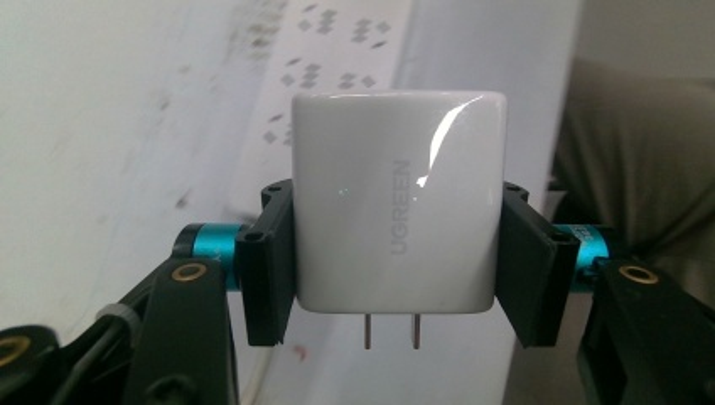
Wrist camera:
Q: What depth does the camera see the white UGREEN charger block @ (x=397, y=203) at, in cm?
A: 8.8 centimeters
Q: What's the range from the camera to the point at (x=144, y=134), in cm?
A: 27.2 centimeters
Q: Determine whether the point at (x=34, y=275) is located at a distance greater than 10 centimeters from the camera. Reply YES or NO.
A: YES
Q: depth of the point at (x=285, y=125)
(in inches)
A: 9.7 inches
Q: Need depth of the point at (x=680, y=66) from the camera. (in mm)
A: 1035 millimeters
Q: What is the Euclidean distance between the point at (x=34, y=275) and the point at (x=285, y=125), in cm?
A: 20.7 centimeters
